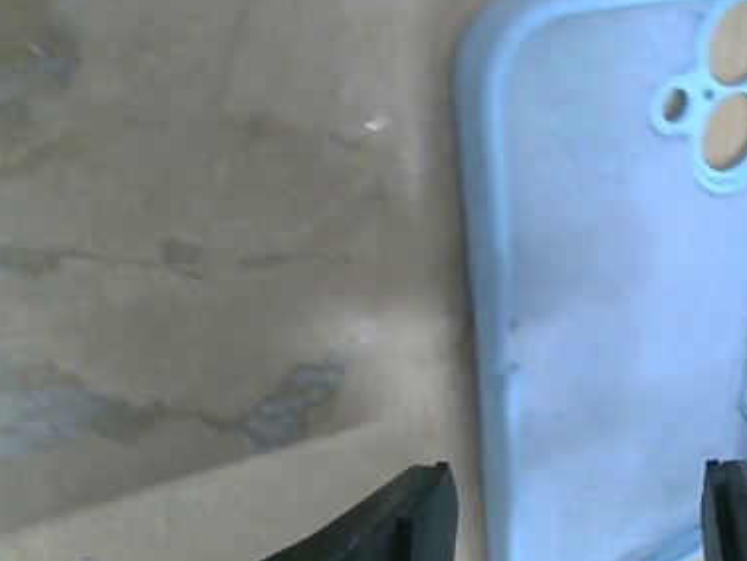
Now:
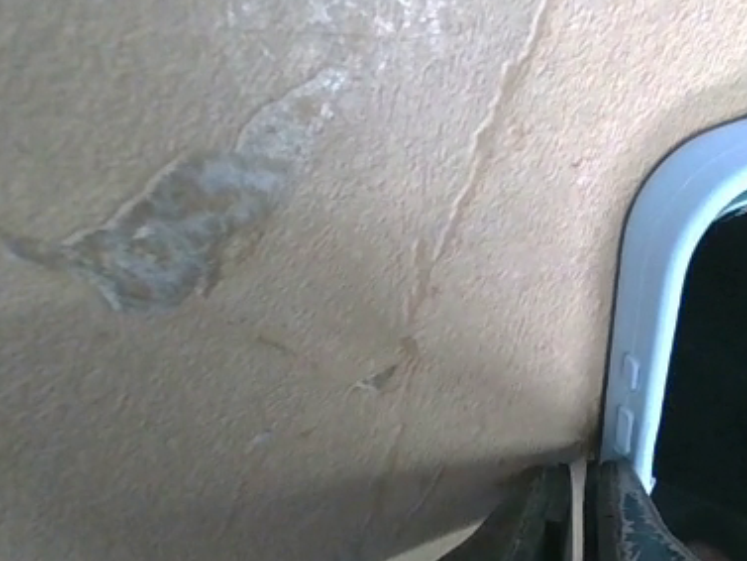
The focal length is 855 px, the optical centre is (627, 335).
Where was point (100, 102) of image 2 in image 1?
[246, 346]
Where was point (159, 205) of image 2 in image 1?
[272, 393]
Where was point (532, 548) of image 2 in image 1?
on the gripper
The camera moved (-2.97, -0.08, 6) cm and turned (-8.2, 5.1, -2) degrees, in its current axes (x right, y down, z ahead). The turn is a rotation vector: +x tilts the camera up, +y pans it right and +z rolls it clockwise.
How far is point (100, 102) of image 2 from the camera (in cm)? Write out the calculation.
In image 1: (246, 346)
Lens distortion: small
Without the rotation = (246, 346) rotated by (8.2, -5.1, 2) degrees = (148, 205)
Parallax in y = 205 - 102 = 103 px
Pixels from centre = 205 - 335 = -130 px
Depth = (focal length * move down - pixels from centre * move ahead) / parallax = (855 * (-0.08) - (-130) * 6) / 103 = (-68.4 - (-780)) / 103 = 711.6 / 103 = 6.9 cm
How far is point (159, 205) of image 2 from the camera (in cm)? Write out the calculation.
In image 1: (272, 393)
Lens distortion: small
Without the rotation = (272, 393) rotated by (8.2, -5.1, 2) degrees = (179, 256)
Parallax in y = 256 - 205 = 51 px
Pixels from centre = 256 - 335 = -79 px
Depth = (focal length * move down - pixels from centre * move ahead) / parallax = (855 * (-0.08) - (-79) * 6) / 51 = (-68.4 - (-474)) / 51 = 405.6 / 51 = 8.0 cm
